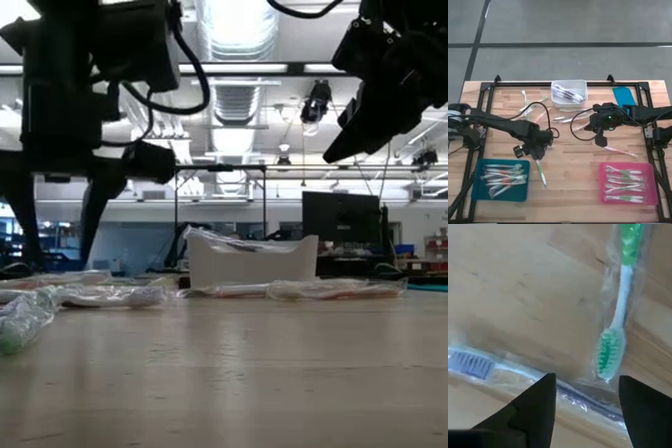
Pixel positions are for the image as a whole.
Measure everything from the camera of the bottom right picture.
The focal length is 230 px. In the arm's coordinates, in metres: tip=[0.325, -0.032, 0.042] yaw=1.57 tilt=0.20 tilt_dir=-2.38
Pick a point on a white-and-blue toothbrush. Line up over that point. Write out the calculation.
White-and-blue toothbrush: pixel (472, 365)
Spot straight below the gripper: (591, 364)
Gap right in the picture ≈ -0.072 m
Gap up in the picture ≈ 0.001 m
Picture right, in the arm's axes = (cos(yaw), sin(yaw)) = (cos(1.57), sin(1.57)) = (0.001, 1.000)
Picture up, in the arm's axes = (-sin(yaw), cos(yaw)) = (-1.000, 0.001)
Move = gap right · picture right + gap up · picture up = -0.072 · (0.001, 1.000) + 0.001 · (-1.000, 0.001) = (-0.001, -0.072) m
Goal = tip + move = (0.325, -0.032) + (-0.001, -0.072) = (0.324, -0.104) m
Length of the move = √((-0.001)² + (-0.072)²) = 0.072 m
Lined up before the move (within 0.02 m)? 0.072 ≥ 0.02, so no
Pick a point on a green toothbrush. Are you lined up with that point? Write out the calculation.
Green toothbrush: pixel (617, 321)
Spot straight below the gripper: (591, 364)
Gap right in the picture ≈ 0.015 m
Gap up in the picture ≈ 0.026 m
Picture right, in the arm's axes = (cos(yaw), sin(yaw)) = (cos(1.57), sin(1.57)) = (0.001, 1.000)
Picture up, in the arm's axes = (-sin(yaw), cos(yaw)) = (-1.000, 0.001)
Move = gap right · picture right + gap up · picture up = 0.015 · (0.001, 1.000) + 0.026 · (-1.000, 0.001) = (-0.026, 0.015) m
Goal = tip + move = (0.325, -0.032) + (-0.026, 0.015) = (0.299, -0.017) m
Length of the move = √((-0.026)² + 0.015²) = 0.030 m
Lined up (within 0.02 m)? 0.030 ≥ 0.02, so no
